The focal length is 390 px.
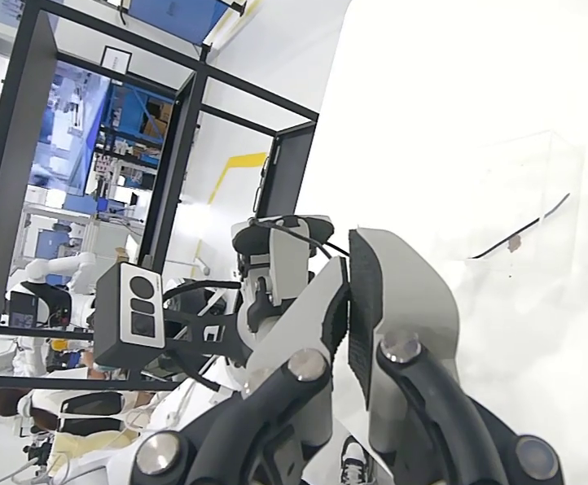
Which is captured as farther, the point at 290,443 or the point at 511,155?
the point at 511,155

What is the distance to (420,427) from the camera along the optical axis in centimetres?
7.4

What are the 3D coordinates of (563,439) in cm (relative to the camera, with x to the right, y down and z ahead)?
(17.7, 13.3, 23.5)

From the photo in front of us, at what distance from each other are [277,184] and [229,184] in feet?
6.652

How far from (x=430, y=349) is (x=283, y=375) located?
32 millimetres

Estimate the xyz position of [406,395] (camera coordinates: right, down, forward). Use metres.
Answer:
(0.022, 0.031, 0.077)

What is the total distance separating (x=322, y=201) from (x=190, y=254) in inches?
127.95

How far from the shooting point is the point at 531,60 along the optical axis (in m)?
0.309

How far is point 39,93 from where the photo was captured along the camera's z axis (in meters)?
0.984

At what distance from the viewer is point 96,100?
13.458ft

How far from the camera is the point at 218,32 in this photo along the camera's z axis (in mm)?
4465

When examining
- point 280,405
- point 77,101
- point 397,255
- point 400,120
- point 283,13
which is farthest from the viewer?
point 77,101

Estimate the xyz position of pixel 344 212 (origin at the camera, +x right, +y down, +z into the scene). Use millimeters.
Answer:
(67, -40, 531)

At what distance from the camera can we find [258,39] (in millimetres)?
3456

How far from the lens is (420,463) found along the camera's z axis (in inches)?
2.95

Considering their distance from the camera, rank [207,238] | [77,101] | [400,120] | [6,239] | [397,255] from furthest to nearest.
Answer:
[77,101] > [207,238] > [6,239] > [400,120] > [397,255]

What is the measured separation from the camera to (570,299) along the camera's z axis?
247 millimetres

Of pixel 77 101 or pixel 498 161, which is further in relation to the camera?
pixel 77 101

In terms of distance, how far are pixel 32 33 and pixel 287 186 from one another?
69.3 cm

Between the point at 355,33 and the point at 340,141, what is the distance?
19.4 cm

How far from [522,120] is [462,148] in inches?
2.65

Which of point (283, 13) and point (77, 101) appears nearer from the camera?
point (283, 13)

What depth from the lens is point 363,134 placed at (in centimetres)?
53.0
